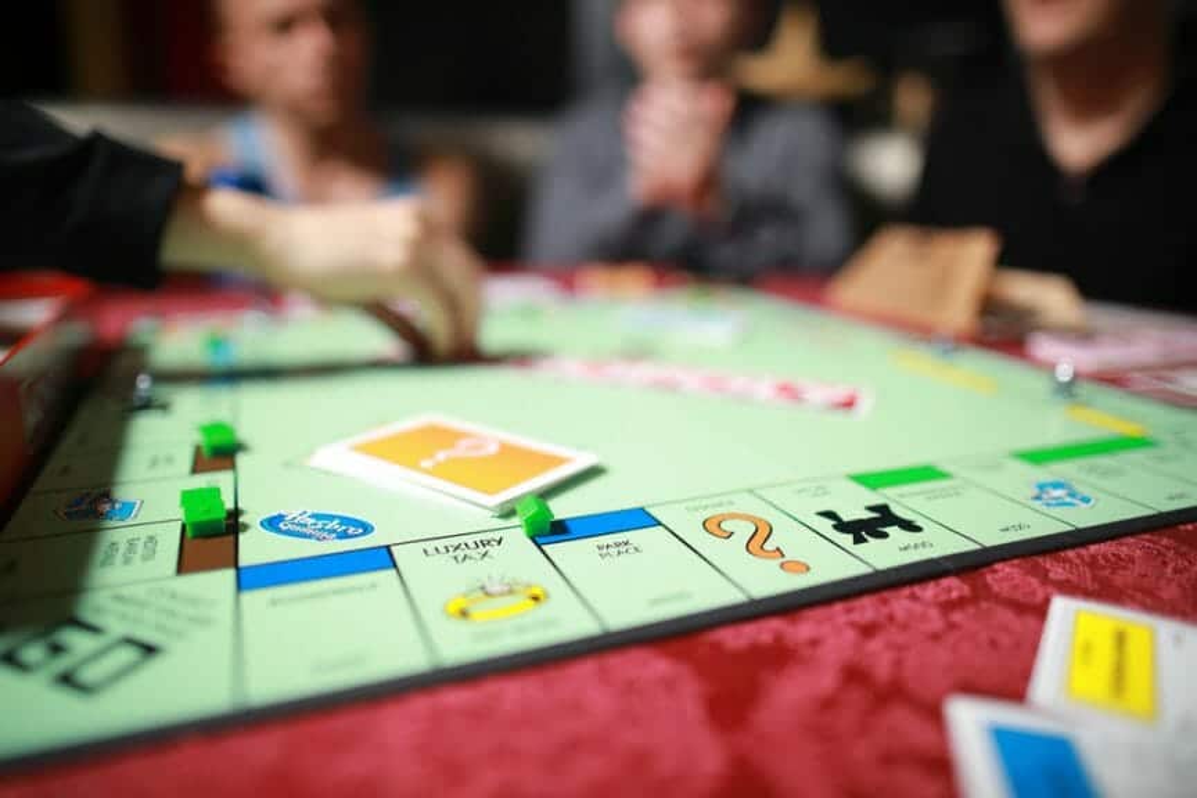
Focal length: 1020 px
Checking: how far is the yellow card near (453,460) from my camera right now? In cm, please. 29.4 cm
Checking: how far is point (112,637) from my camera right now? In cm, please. 21.5 cm
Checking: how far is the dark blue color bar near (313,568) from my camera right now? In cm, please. 24.0 cm
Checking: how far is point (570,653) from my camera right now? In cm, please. 21.5 cm
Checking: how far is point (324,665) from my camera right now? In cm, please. 21.0 cm
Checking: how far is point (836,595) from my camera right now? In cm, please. 23.5 cm
